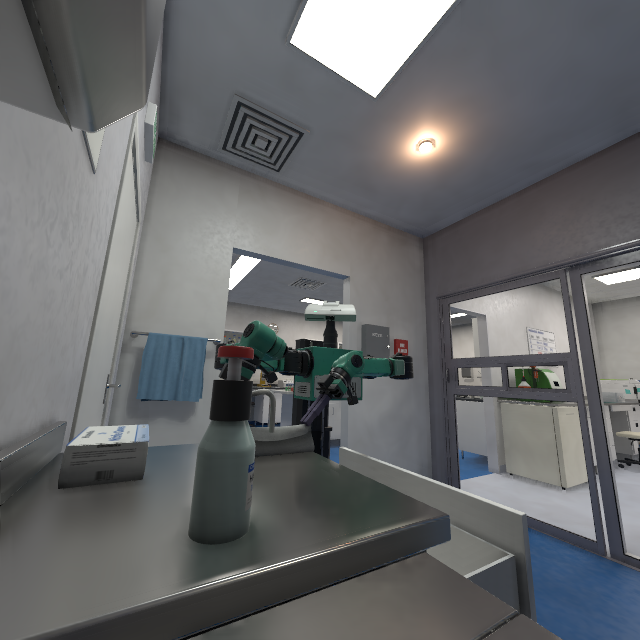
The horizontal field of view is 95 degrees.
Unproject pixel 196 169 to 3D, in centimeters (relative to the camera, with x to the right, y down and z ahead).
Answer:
(-100.8, -122.8, 239.0)

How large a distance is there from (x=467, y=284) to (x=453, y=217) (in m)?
0.77

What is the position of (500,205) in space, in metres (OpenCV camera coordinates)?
(1.785, -1.132, 2.896)

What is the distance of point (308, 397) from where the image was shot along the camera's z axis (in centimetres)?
113.6

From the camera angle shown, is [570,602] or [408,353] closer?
[570,602]

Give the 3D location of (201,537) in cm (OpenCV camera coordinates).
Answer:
(-13.3, 24.5, 33.0)

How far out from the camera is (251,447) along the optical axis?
37.2 centimetres

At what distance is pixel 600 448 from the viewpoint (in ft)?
6.76

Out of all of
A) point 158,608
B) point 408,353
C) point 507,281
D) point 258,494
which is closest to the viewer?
point 158,608

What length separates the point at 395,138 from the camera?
87.28 inches

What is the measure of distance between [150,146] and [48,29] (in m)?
1.65

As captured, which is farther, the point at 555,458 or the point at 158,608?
the point at 555,458

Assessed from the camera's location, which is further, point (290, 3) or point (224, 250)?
point (224, 250)

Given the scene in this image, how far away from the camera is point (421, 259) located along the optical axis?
11.954ft

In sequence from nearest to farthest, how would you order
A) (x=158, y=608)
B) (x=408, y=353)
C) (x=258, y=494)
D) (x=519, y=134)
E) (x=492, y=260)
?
(x=158, y=608) → (x=258, y=494) → (x=519, y=134) → (x=492, y=260) → (x=408, y=353)

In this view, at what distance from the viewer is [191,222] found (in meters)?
2.30

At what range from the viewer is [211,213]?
239.4 centimetres

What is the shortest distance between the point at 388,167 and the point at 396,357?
206.2 cm

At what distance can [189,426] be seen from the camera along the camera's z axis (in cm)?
206.9

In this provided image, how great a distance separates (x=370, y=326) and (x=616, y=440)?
4978 millimetres

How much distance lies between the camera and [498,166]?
2.46 metres

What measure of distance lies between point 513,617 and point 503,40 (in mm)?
2336

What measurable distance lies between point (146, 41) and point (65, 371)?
2.411 feet
